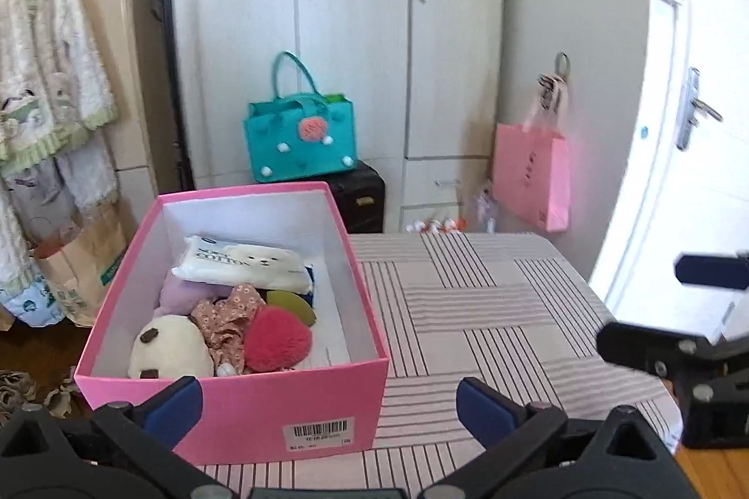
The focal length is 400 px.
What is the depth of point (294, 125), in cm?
93.5
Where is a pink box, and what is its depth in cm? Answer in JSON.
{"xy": [238, 412], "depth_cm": 23.0}
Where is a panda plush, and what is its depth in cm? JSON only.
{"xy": [169, 352], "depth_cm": 27.7}
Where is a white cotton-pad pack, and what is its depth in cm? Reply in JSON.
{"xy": [244, 267], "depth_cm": 38.7}
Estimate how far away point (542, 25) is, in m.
0.837
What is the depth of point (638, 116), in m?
0.590
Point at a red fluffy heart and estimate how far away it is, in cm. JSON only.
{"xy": [277, 339], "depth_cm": 33.4}
